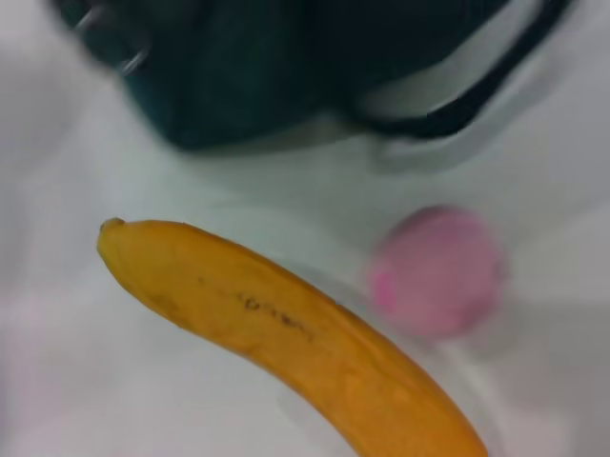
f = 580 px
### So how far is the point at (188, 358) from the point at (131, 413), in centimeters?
The distance is about 5.0 cm.

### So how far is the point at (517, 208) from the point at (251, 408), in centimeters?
The distance is about 18.3 cm.

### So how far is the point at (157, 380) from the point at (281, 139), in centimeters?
The distance is about 15.8 cm.

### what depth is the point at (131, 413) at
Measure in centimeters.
Looks like 34.4 cm.

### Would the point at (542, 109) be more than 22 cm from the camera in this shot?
yes

